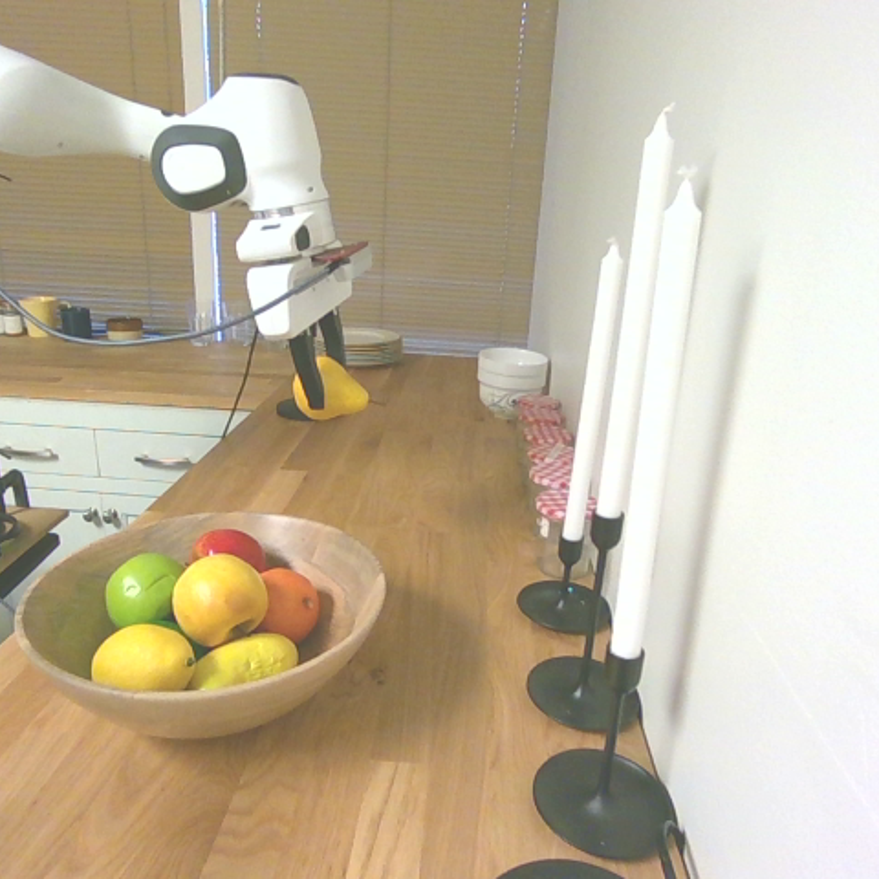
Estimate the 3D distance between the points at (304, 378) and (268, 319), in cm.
10.0
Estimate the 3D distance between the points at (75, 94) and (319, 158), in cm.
28.9
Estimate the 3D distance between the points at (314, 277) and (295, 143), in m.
0.138
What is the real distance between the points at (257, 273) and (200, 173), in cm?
11.7
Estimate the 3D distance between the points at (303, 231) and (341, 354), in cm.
17.9
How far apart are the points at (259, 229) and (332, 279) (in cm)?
12.0
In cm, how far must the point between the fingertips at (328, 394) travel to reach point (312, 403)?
3.8
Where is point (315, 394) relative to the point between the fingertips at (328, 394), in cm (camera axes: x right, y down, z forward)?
-0.9, 0.3, -4.1
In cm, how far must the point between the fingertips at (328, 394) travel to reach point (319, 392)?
4.3
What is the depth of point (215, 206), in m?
0.754
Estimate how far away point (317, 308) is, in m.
0.787
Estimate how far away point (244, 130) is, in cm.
70.9
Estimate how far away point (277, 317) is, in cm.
71.6
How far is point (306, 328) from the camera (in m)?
0.775
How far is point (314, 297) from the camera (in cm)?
77.9
